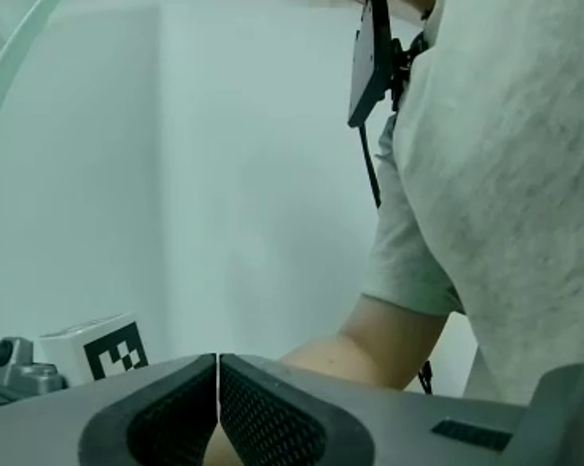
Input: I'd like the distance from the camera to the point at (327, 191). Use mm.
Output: The depth is 550 mm.
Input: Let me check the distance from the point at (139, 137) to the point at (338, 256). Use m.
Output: Around 0.506 m, point to point.
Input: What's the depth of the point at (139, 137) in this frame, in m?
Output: Maybe 0.439 m.
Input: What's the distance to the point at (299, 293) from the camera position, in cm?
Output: That's 46.5 cm.
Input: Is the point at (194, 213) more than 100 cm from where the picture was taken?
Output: No
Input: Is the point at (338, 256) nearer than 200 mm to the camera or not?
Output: No
